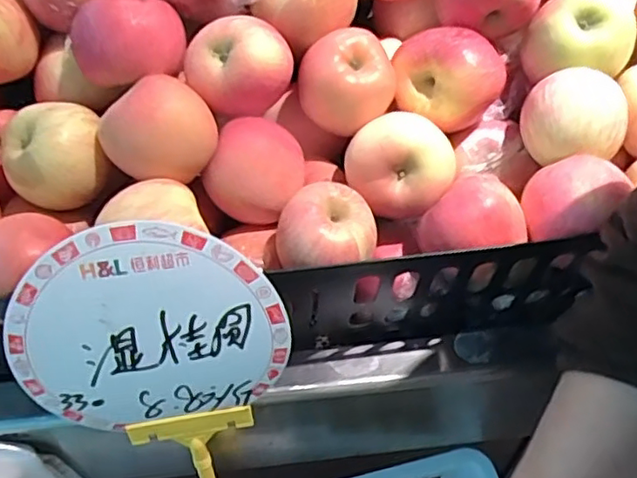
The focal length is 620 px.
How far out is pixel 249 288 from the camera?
1.192 ft

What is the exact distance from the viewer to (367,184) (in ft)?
1.38

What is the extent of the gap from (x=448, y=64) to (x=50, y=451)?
401mm

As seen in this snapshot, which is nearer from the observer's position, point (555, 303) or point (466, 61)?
point (466, 61)

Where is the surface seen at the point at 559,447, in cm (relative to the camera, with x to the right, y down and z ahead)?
(12.7, 11.0, 33.1)

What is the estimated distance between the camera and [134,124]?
38.7cm

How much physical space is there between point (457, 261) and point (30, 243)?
266 mm

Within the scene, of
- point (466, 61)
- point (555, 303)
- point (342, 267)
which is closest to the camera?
point (342, 267)

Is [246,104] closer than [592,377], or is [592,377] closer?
[592,377]

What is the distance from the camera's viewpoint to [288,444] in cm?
55.2

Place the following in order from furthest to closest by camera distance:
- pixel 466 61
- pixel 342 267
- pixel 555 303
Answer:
pixel 555 303 > pixel 466 61 > pixel 342 267

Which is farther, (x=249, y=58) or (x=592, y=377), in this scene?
(x=249, y=58)

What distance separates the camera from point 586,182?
0.40m

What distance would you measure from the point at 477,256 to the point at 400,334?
11.2 centimetres

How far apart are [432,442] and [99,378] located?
11.99 inches

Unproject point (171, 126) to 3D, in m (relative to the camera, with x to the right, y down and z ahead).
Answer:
(-0.096, -0.073, 0.398)

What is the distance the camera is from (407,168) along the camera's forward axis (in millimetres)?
421

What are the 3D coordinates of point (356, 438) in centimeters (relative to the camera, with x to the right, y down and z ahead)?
(3.4, 17.9, 55.8)

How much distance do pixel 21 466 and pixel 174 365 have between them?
0.16 meters

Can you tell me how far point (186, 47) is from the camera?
0.44 metres

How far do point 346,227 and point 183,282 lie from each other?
0.11 m

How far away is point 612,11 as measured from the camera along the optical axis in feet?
1.46

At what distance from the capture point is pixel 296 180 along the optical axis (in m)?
0.43
